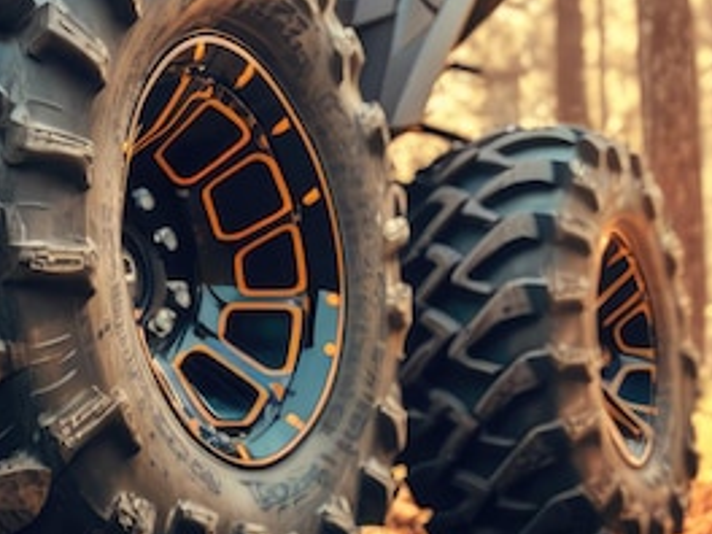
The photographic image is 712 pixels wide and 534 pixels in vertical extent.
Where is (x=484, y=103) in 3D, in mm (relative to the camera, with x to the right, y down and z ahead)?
(2650, -3375, 27341)

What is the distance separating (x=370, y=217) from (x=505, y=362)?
75 cm

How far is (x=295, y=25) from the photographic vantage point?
3.01 metres

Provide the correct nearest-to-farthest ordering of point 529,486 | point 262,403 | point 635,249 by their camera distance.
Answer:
point 262,403, point 529,486, point 635,249

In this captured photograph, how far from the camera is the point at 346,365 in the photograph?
303cm

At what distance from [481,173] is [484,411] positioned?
2.64 ft

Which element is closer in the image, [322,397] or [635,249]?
[322,397]

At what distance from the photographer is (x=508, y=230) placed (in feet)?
12.4

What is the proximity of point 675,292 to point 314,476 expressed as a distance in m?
2.32

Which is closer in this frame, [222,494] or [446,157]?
[222,494]

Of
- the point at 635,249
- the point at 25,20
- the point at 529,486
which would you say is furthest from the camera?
the point at 635,249

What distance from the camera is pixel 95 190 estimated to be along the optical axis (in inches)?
90.6

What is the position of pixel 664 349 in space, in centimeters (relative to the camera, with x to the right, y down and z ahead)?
(109, 29, 466)

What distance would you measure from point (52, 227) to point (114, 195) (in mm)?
207

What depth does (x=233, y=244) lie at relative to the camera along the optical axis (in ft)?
9.96

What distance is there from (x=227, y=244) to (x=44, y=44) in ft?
2.90

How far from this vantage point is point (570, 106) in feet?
49.2

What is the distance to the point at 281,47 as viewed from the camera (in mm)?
2988

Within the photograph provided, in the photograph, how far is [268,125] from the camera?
301 cm

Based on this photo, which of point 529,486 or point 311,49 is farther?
point 529,486

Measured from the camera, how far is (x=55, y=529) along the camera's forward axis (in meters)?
2.19

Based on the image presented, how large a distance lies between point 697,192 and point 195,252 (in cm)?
810

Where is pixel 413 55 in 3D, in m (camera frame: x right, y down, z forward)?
(0.18, -0.64, 4.01)
